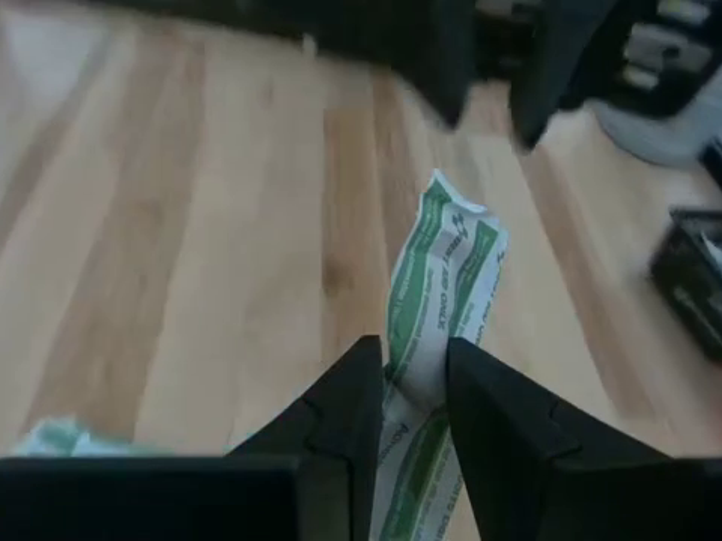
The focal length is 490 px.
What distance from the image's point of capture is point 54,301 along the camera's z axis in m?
0.25

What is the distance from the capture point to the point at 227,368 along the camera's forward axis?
0.25 m

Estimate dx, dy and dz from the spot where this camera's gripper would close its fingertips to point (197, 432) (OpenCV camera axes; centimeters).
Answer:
(-8.8, 5.7, 12.0)

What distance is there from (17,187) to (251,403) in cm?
19.7

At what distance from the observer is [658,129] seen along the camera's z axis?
467mm

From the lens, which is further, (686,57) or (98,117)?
(98,117)

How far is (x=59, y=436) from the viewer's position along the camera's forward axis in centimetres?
20.7

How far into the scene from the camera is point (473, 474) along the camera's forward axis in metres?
0.09

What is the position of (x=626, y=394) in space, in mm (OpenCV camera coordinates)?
(165, 77, 299)

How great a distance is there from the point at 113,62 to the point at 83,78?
31 mm

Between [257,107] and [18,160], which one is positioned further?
[257,107]

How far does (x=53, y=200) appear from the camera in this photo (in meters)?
0.29

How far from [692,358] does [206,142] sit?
1.228ft

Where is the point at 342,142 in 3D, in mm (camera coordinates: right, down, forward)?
(-15, -102, 391)

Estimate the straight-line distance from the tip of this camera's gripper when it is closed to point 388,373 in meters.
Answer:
0.01

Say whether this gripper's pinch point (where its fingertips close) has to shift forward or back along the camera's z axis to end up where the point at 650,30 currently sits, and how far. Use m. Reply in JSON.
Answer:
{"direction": "forward", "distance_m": 0.071}

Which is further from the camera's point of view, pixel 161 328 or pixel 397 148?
pixel 397 148

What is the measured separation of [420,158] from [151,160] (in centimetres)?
20.4

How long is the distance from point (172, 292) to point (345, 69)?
0.951 feet

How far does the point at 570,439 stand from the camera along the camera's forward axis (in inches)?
2.44

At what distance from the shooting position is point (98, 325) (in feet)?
0.82

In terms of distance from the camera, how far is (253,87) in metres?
0.41

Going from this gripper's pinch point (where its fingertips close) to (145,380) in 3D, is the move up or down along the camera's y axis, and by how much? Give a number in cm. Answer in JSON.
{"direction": "down", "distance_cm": 3.5}

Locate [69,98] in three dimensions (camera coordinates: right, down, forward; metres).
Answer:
(-0.209, -0.124, 0.352)

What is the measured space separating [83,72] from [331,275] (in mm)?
256

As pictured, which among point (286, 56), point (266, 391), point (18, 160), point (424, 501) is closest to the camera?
point (424, 501)

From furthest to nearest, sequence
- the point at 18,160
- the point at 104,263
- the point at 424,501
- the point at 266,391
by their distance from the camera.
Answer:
the point at 18,160 → the point at 104,263 → the point at 266,391 → the point at 424,501
